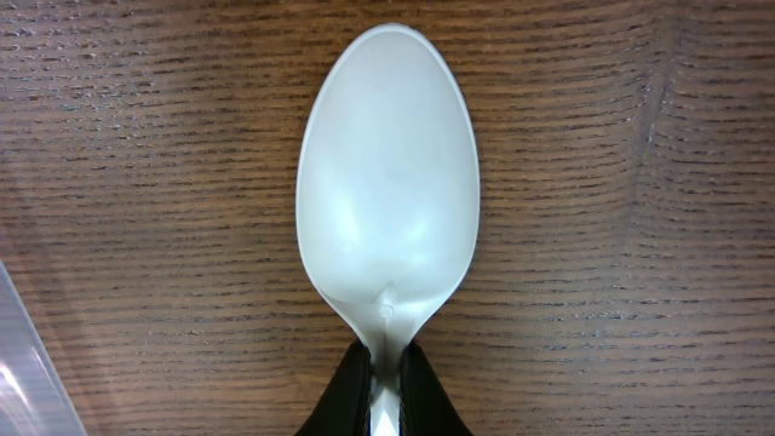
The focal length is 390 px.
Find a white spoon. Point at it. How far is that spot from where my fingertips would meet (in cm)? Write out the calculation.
Where the fingertips would meet: at (383, 361), depth: about 9.5 cm
White spoon: at (389, 162), depth: about 7.6 cm
Forward = object depth - fingertip depth = 7.6 - 9.5 = -1.9 cm
Right of the fingertips: about 0.1 cm
Down from the fingertips: about -4.5 cm
Total distance = sqrt(forward^2 + right^2 + down^2) = sqrt((-1.9)^2 + 0.1^2 + (-4.5)^2) = 4.9 cm
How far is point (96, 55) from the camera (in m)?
0.07
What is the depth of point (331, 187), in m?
0.08
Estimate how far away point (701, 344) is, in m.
0.10
